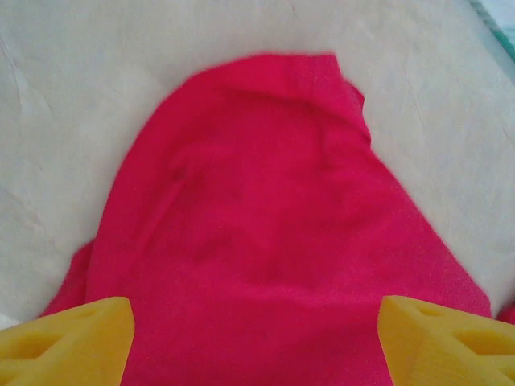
<question>How far must I translate sideways so my jaws align with the shirt located at column 265, row 225? I need it in cm. Use a full sentence.</question>
<answer>With respect to the gripper tips, the lateral displacement of the shirt located at column 265, row 225 is 1.0 cm right.</answer>
<question>How far off is the shirt located at column 265, row 225 from whoever took this picture? I need it in cm. Use a full sentence.</question>
<answer>Relative to the camera, the shirt located at column 265, row 225 sits at a depth of 24.8 cm.</answer>
